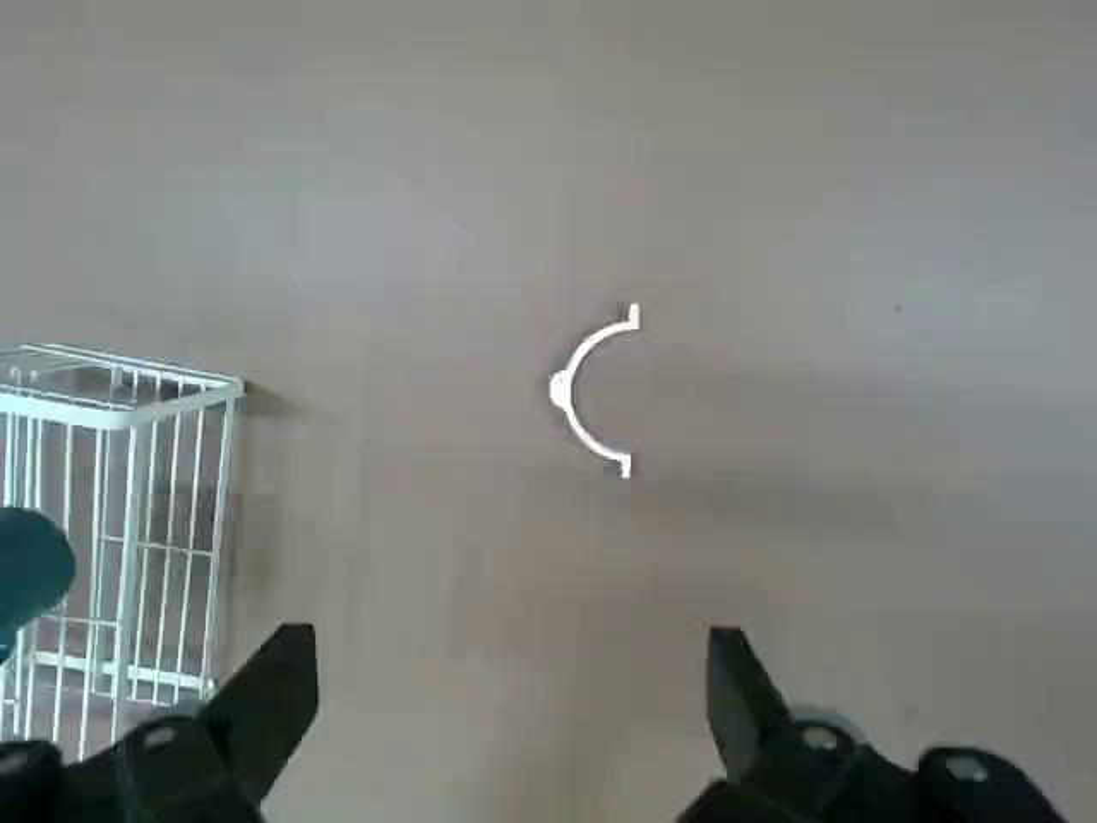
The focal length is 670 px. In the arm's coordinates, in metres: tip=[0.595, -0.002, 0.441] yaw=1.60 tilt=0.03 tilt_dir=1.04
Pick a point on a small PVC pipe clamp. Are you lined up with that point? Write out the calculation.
Small PVC pipe clamp: at (561, 390)
Going straight down, the gripper lands at: (539, 408)
Gap right in the picture ≈ 0.019 m
Gap up in the picture ≈ 0.016 m
Picture right, in the arm's axes = (cos(yaw), sin(yaw)) = (cos(1.60), sin(1.60)) = (-0.029, 1.000)
Picture up, in the arm's axes = (-sin(yaw), cos(yaw)) = (-1.000, -0.029)
Move = gap right × picture right + gap up × picture up = 0.019 × (-0.029, 1.000) + 0.016 × (-1.000, -0.029) = (-0.017, 0.019) m
Goal = tip + move = (0.595, -0.002) + (-0.017, 0.019) = (0.578, 0.017) m
Length of the move = √((-0.017)² + 0.019²) = 0.025 m
Lined up (within 0.02 m)? 0.025 ≥ 0.02, so no
